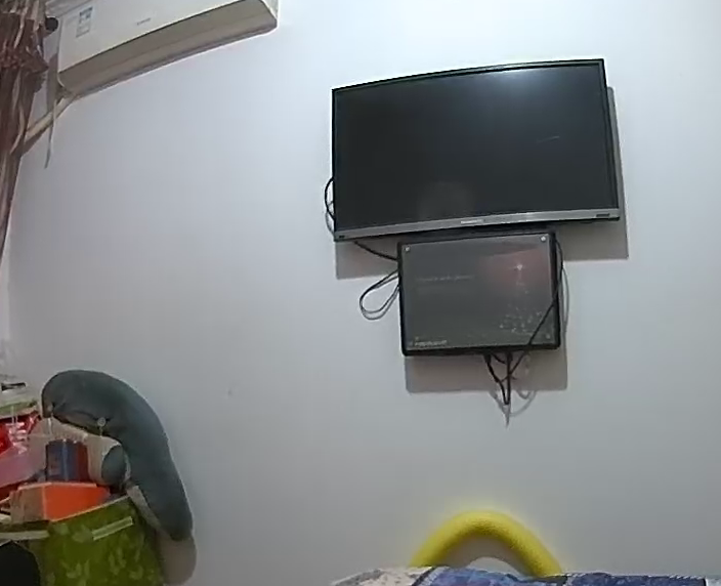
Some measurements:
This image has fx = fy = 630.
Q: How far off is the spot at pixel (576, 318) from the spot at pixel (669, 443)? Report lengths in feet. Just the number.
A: 1.3
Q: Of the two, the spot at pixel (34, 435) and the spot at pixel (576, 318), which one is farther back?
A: spot at pixel (34, 435)
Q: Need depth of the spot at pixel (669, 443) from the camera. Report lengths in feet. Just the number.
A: 4.6
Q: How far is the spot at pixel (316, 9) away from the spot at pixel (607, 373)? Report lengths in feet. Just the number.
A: 4.5
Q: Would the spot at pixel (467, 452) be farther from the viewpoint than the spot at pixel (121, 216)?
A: no
